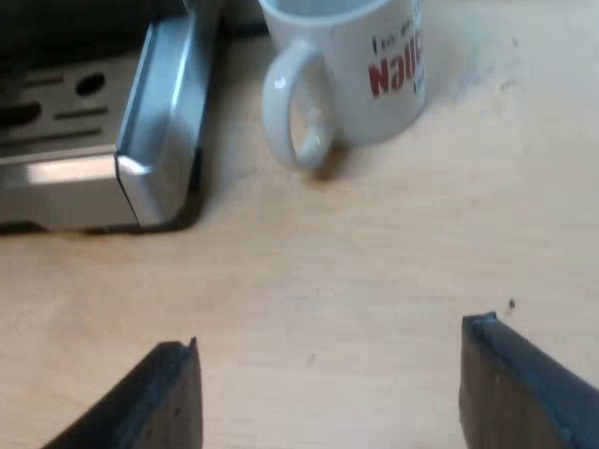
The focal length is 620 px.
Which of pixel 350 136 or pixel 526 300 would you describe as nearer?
pixel 526 300

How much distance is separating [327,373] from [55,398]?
141 mm

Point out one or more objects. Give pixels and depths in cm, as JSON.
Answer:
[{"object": "white mug", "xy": [353, 62], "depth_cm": 30.9}]

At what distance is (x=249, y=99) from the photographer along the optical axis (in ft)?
1.340

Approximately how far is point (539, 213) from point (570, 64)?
0.355 feet

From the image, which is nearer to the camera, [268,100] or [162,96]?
[268,100]

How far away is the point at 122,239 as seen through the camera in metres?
0.367

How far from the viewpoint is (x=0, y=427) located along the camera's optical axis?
316mm

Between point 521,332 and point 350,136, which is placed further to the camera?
point 350,136

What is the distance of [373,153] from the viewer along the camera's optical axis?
35.8cm

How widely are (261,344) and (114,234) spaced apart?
0.124m

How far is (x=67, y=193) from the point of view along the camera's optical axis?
0.340 meters

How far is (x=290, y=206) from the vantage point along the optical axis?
1.149 feet

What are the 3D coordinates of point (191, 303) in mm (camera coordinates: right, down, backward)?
(-57, 42, -330)

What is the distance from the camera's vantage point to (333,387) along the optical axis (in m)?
0.284

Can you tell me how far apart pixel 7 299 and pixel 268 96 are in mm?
197

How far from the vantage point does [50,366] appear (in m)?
0.329

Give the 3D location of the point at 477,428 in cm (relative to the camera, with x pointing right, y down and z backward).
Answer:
(3.2, 3.7, -11.1)
